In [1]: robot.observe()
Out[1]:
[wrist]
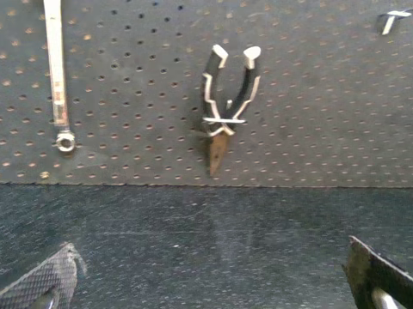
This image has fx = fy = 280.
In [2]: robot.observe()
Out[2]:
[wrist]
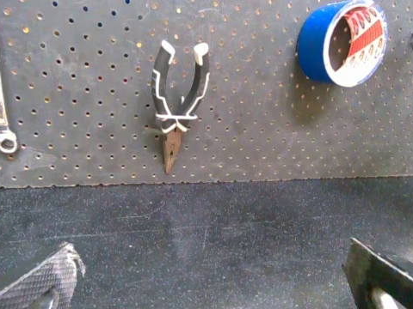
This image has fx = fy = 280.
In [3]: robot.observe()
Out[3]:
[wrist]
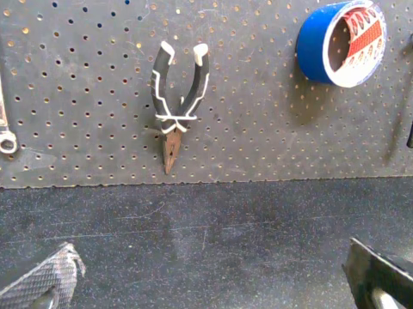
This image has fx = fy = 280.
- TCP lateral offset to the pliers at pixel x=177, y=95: left by 0.047 m
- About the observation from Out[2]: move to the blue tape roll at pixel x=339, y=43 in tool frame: right by 0.151 m, then up by 0.044 m, then forward by 0.318 m
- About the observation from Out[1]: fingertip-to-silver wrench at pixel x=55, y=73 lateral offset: left by 0.162 m
